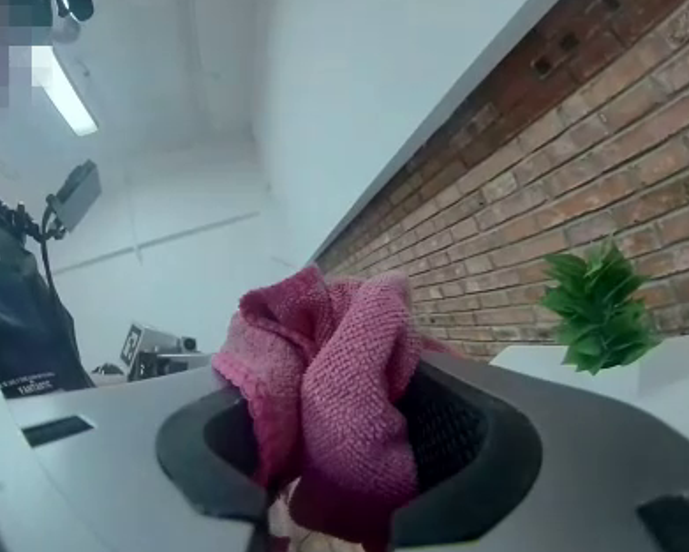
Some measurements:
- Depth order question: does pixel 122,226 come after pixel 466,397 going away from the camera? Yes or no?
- yes
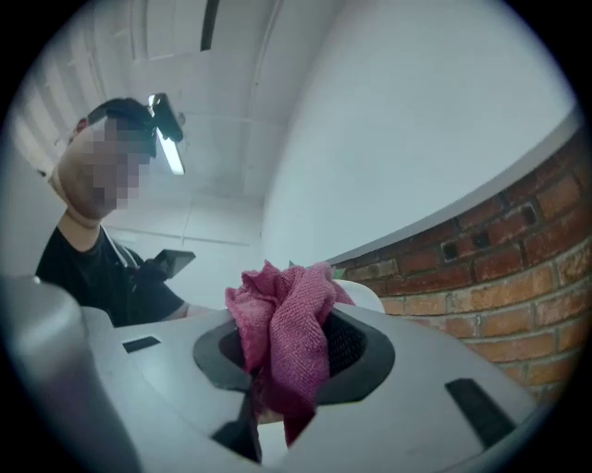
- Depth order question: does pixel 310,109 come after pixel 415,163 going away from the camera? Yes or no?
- yes
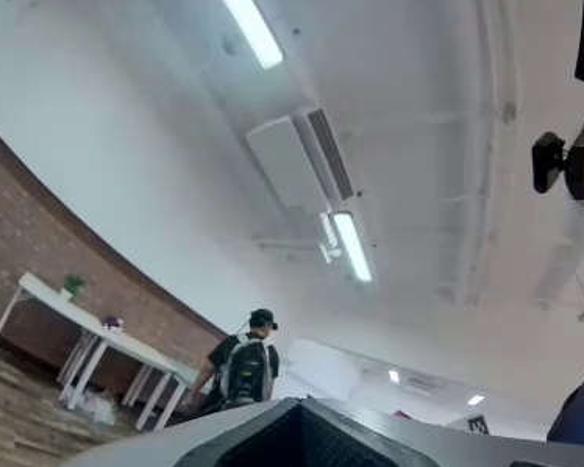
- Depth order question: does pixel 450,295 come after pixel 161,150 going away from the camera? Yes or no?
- yes
